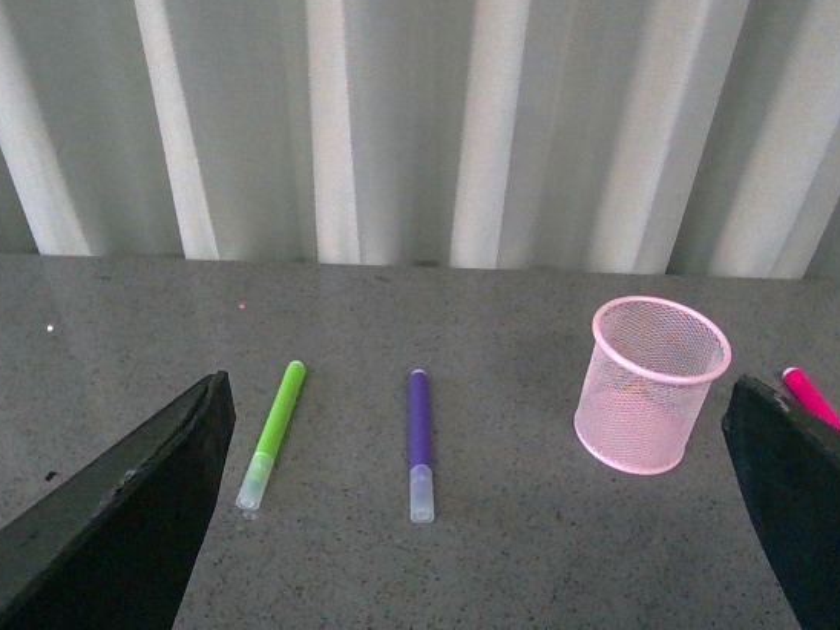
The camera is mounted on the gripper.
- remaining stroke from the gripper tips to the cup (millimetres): 291
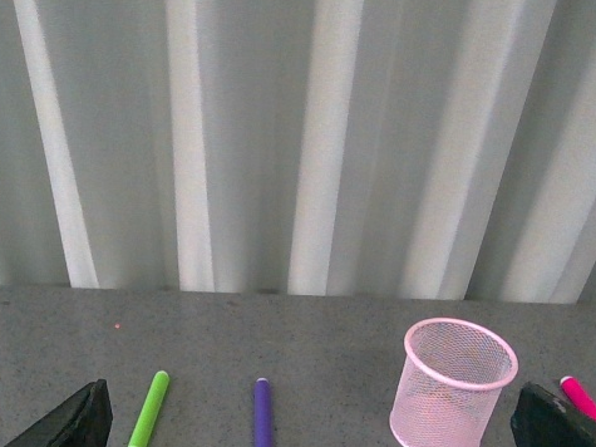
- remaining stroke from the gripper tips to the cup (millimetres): 292
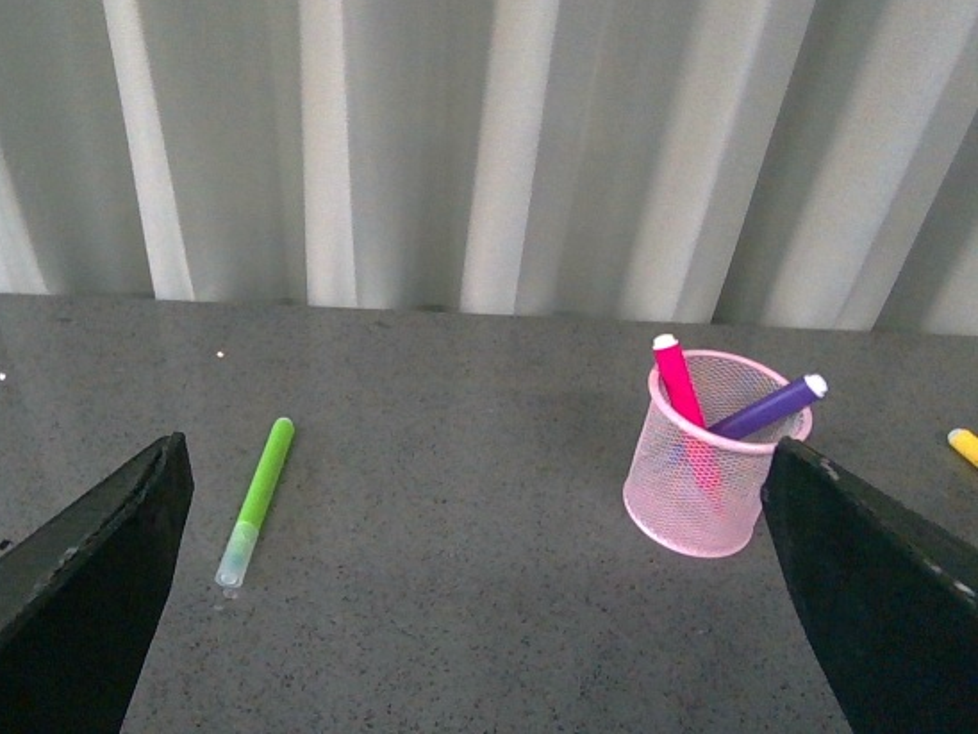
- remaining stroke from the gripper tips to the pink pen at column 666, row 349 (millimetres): 255
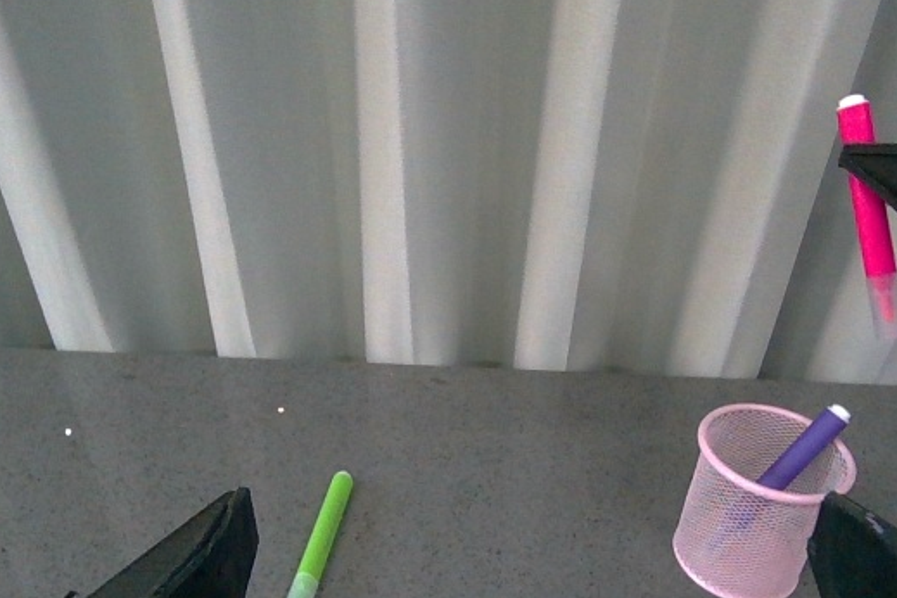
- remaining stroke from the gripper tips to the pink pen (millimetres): 283
